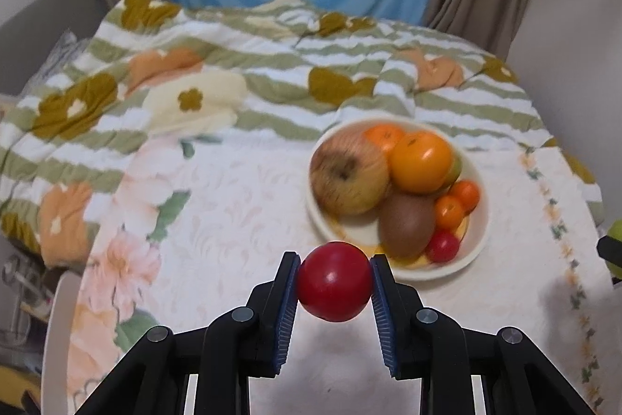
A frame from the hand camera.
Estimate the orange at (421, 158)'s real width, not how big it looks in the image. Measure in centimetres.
5.3
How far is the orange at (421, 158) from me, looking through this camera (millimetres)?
232
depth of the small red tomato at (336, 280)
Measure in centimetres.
10.3
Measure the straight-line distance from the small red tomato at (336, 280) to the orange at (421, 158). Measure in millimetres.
159
